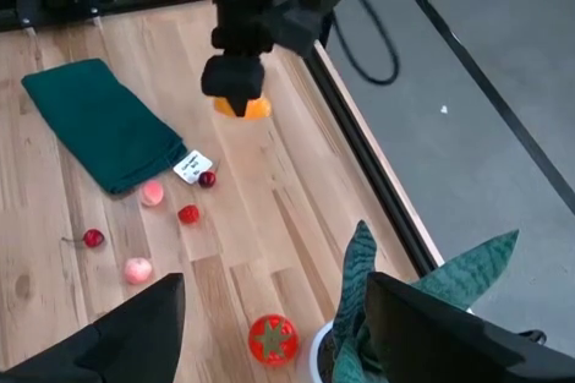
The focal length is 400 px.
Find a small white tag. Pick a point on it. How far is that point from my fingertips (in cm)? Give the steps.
Where the fingertips would meet: pixel (281, 288), depth ≈ 10.9 cm
Small white tag: pixel (195, 164), depth ≈ 55.5 cm
Forward = object depth − fingertip depth = 55.5 − 10.9 = 44.6 cm
Right of the fingertips ≈ -7.7 cm
Down from the fingertips ≈ -9.7 cm
Straight-line distance = √(forward² + right² + down²) = √(44.6² + (-7.7)² + (-9.7)²) = 46.3 cm
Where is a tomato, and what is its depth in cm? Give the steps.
Location: (274, 342)
Edges: (248, 340), (299, 340)
Span in pixels = 299 − 248 = 51 px
Physical span ≈ 5.4 cm
Distance = focal length × physical span / span in pixels = 400 × 5.4 / 51 = 42.4 cm
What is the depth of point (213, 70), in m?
0.429
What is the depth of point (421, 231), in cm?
53.3
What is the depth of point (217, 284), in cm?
48.9
